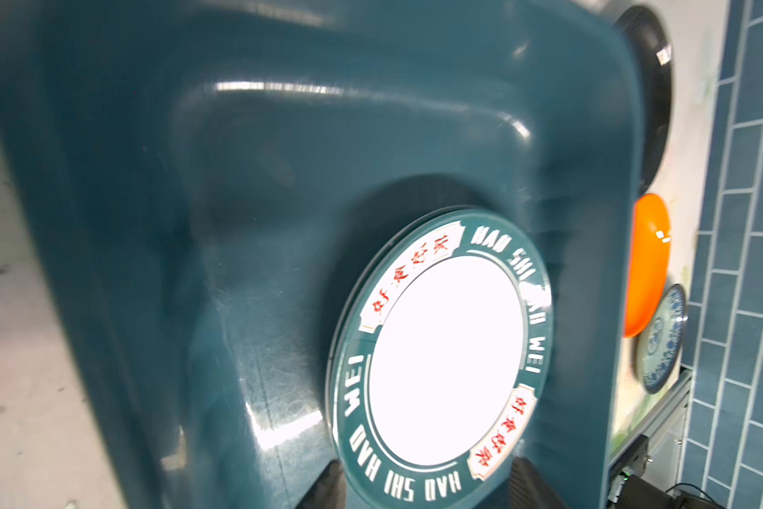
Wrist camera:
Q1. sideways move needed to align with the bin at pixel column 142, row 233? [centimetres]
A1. Left by 10.2 centimetres.

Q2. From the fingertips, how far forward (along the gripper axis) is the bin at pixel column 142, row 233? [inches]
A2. 2.0 inches.

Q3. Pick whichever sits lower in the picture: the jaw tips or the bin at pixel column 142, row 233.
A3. The jaw tips.

